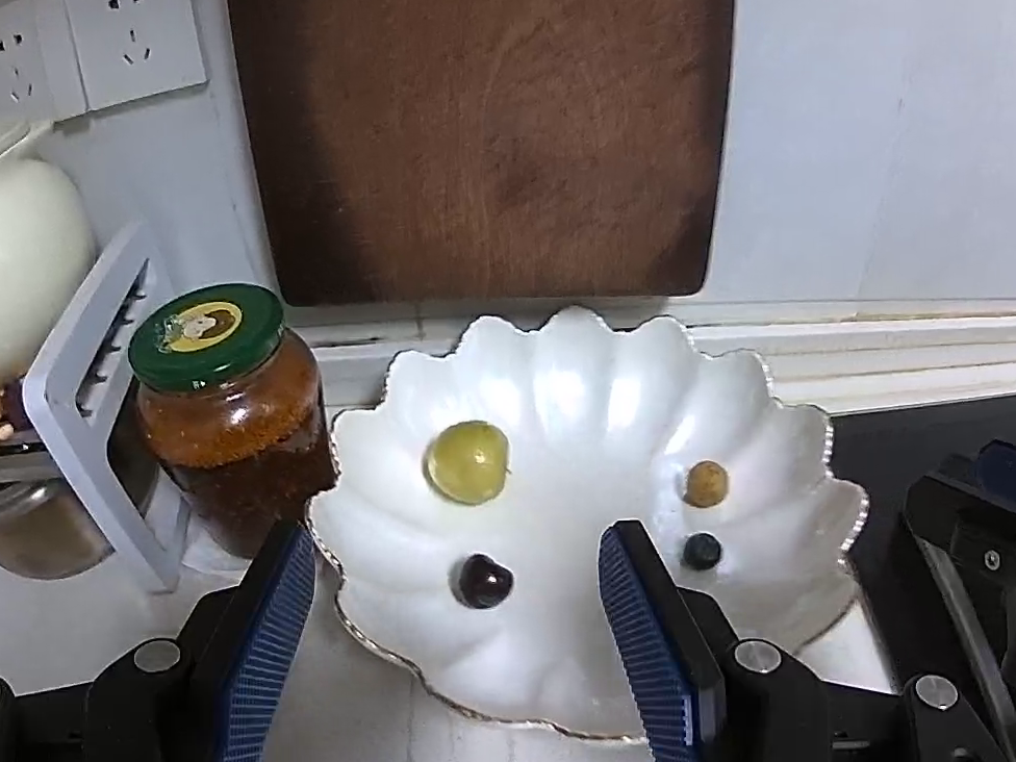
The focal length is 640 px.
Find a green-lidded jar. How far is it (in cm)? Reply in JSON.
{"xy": [230, 413], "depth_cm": 29.0}
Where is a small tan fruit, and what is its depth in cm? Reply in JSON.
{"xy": [704, 483], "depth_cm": 34.6}
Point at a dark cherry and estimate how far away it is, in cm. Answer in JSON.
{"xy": [482, 582], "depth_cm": 31.0}
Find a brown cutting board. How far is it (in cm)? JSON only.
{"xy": [475, 7], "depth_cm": 28.4}
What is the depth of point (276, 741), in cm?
27.1
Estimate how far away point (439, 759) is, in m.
0.262
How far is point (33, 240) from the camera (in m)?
0.280
